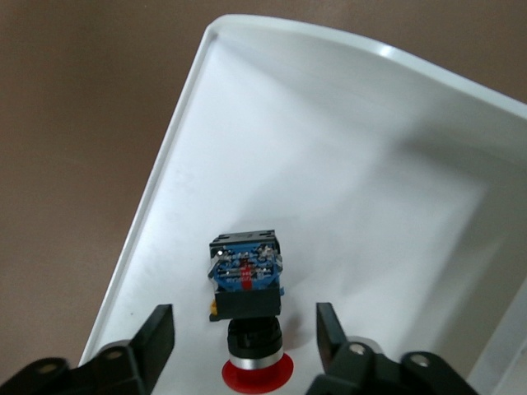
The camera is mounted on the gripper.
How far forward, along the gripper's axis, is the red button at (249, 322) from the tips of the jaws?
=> ~0.029 metres
